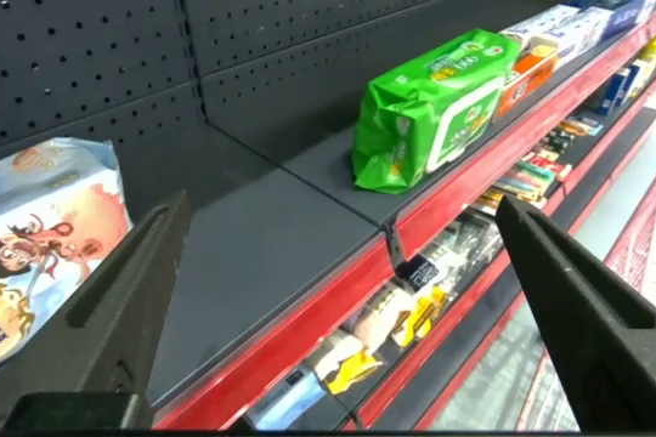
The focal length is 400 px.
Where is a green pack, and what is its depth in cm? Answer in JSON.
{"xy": [433, 109], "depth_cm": 33.6}
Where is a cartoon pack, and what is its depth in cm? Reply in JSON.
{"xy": [13, 268], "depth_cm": 25.6}
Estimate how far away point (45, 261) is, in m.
0.27
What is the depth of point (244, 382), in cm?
29.0
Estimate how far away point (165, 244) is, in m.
0.11
